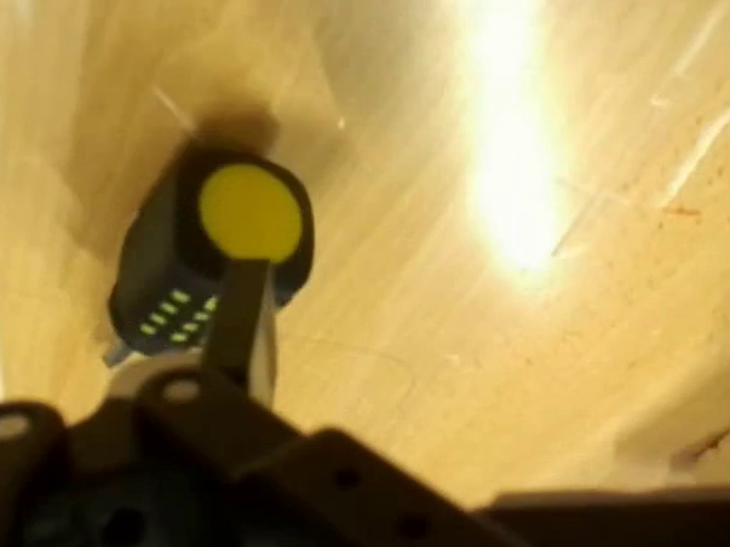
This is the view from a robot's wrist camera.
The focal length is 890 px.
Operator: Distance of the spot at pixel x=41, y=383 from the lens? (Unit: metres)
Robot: 0.268 metres
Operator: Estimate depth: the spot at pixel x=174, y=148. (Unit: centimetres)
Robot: 19.6 centimetres
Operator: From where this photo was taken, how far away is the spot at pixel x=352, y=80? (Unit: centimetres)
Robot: 18.9 centimetres
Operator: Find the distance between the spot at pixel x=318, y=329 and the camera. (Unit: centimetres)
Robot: 27.1 centimetres
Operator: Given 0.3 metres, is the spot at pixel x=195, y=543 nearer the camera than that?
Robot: yes
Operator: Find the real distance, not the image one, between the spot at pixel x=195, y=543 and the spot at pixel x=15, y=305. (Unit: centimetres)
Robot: 14.3 centimetres
